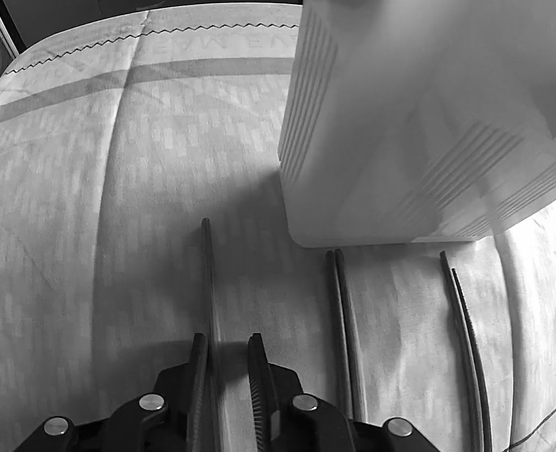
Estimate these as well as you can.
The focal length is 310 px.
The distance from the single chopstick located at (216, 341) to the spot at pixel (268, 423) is 5.8 cm.
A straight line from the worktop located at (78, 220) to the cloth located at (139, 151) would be 5.1 cm long.
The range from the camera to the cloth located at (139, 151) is 15.6 cm.
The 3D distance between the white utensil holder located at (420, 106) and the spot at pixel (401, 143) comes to 1.4 cm.
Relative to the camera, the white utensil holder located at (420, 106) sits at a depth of 5.9 cm.
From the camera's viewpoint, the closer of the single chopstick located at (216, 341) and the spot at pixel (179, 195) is the single chopstick located at (216, 341).
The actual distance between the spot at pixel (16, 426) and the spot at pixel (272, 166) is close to 19.2 cm.
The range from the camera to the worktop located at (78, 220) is 13.4 cm.
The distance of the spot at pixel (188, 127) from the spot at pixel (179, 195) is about 4.6 cm.
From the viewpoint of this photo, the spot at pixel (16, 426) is 8.4 cm away.
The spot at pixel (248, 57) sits 20.4 cm from the camera.
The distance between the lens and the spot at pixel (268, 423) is 6.8 cm.
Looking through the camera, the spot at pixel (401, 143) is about 7.2 cm away.
